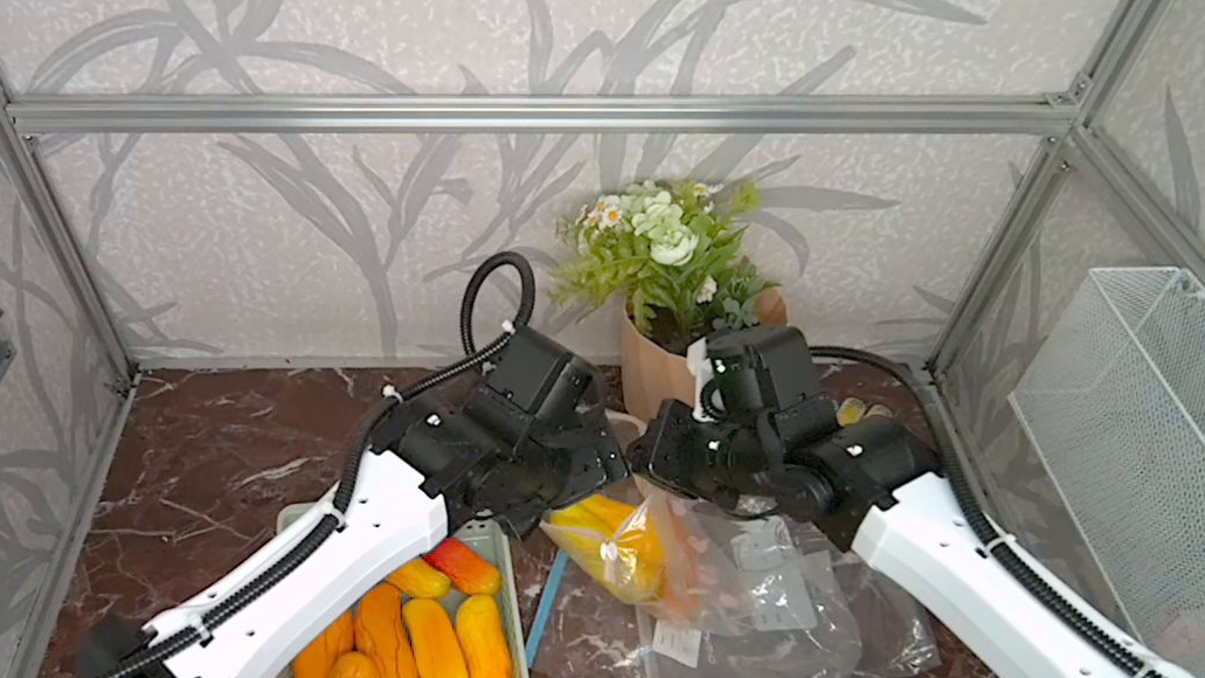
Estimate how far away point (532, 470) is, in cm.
62.8
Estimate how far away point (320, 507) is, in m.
0.516
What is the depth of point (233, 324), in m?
1.218
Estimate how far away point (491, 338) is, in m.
1.246
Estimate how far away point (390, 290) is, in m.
1.179
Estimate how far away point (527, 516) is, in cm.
70.8
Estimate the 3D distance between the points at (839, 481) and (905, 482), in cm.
3.9
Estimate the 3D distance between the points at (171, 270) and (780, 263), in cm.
81.3
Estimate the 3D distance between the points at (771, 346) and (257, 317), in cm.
82.5
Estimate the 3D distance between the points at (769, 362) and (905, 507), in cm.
12.7
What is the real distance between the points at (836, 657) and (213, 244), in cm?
90.2
